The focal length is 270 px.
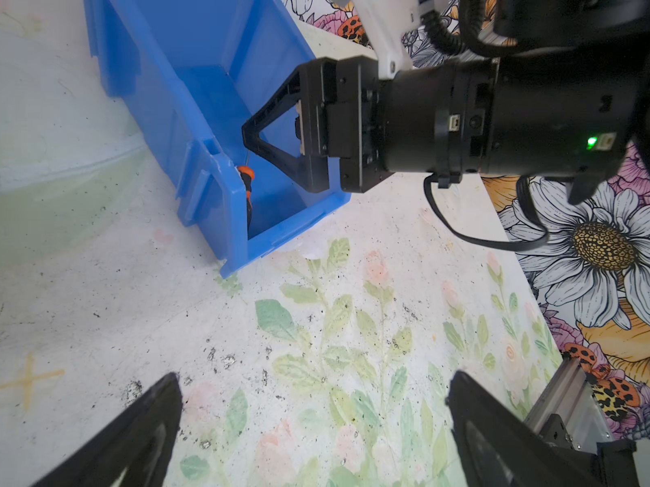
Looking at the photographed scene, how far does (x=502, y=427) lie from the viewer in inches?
2.92

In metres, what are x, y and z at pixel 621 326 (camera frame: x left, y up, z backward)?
(-0.601, -0.158, -0.576)

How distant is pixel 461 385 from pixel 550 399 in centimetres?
59.3

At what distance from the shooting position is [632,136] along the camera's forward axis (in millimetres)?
122

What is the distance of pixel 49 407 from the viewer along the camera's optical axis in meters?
0.177

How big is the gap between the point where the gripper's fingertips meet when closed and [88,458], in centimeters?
6.0

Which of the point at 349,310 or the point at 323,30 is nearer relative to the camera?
the point at 349,310

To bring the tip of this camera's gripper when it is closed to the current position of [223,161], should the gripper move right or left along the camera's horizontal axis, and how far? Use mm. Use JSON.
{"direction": "left", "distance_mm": 62}

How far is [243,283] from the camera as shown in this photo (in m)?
0.273

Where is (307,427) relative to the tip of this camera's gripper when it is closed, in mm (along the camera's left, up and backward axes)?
(13, -114, -168)

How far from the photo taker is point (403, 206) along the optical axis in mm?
463

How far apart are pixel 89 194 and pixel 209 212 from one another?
103 millimetres

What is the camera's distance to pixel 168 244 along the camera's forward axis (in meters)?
0.245

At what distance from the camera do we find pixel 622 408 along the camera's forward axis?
594mm

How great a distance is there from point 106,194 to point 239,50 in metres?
0.214

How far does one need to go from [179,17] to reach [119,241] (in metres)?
0.212

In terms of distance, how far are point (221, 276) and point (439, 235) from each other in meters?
0.392

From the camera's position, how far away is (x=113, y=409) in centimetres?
19.3

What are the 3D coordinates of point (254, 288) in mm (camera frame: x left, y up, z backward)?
(72, -42, -277)

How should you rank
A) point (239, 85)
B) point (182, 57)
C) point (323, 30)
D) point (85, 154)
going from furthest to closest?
point (323, 30)
point (239, 85)
point (182, 57)
point (85, 154)

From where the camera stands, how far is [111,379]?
19.7cm

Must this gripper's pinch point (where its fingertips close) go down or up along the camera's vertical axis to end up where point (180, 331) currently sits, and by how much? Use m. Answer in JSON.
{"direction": "down", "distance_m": 0.021}

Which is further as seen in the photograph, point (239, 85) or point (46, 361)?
point (239, 85)

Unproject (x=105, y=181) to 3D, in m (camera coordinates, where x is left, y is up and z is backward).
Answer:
(0.192, 0.051, -0.233)

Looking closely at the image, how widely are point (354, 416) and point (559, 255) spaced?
0.616 metres

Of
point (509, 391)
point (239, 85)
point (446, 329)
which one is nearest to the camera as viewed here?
point (239, 85)

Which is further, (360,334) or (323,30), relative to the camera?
(323,30)
